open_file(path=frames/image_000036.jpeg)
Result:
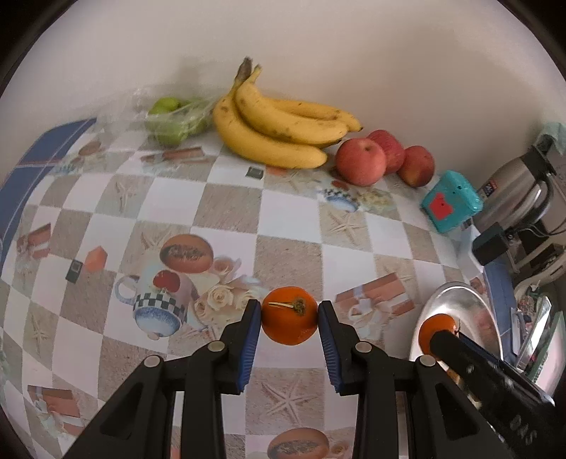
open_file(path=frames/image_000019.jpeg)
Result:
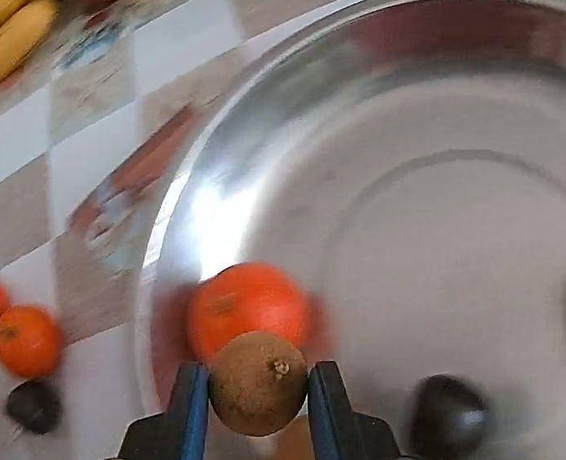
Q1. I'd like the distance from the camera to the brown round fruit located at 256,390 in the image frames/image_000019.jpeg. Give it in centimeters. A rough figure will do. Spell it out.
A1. Eleven centimetres.

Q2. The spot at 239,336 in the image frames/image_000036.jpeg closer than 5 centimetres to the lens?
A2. No.

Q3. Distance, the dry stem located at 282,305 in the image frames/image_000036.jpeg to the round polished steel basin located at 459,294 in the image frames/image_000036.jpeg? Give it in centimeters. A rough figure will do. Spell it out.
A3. Twenty-five centimetres.

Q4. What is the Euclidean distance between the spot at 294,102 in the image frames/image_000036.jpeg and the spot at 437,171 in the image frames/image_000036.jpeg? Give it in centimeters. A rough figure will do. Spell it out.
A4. Thirty-nine centimetres.

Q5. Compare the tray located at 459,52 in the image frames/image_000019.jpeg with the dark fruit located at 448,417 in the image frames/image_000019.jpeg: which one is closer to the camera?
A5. The dark fruit.

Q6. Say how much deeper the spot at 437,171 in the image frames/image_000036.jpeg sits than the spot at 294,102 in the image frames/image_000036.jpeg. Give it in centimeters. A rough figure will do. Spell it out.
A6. Fifteen centimetres.

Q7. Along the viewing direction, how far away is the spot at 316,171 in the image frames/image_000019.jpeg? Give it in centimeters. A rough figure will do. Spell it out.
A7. Twenty-one centimetres.

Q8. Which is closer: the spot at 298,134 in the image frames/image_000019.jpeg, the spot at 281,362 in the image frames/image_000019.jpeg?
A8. The spot at 281,362 in the image frames/image_000019.jpeg.

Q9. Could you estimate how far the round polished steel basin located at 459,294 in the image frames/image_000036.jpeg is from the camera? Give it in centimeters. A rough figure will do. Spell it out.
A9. Twenty-one centimetres.

